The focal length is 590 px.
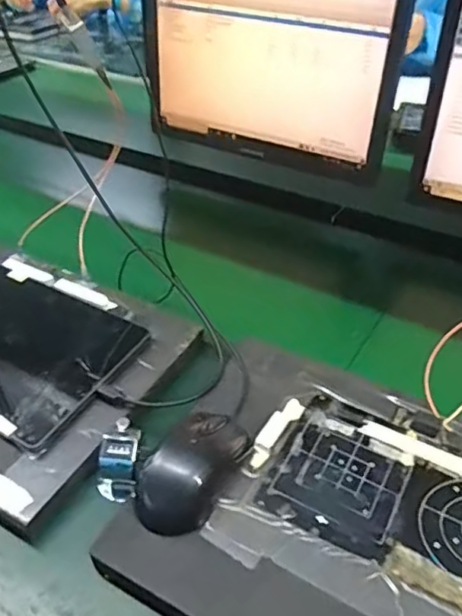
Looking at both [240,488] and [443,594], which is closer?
[443,594]

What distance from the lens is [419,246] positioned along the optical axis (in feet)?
2.691

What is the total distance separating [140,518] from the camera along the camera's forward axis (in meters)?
0.445

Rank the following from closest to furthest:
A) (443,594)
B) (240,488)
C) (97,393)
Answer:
(443,594)
(240,488)
(97,393)

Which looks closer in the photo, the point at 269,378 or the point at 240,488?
the point at 240,488

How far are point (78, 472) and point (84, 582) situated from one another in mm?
84

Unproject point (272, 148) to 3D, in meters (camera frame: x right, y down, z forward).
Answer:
(0.058, -0.227, 0.852)

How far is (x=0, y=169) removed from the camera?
1.013 metres

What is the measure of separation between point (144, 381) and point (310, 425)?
15.7cm

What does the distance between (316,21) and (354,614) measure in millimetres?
648

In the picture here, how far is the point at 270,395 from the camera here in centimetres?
53.4

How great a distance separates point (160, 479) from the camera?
455 mm

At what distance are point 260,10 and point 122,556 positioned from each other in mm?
657

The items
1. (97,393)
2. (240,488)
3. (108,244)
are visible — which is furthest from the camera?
(108,244)

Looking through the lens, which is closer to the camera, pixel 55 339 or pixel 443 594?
pixel 443 594

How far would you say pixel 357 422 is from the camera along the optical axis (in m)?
0.519

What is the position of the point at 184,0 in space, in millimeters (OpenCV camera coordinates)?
(-63, -411, 792)

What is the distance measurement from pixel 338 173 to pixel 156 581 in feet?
1.936

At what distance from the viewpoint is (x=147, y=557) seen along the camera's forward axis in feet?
1.420

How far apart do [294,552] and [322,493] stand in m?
0.055

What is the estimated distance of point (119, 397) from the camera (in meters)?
0.526

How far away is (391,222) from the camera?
2.705ft

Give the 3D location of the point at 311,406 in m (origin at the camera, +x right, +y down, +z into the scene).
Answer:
(0.071, 0.087, 0.531)
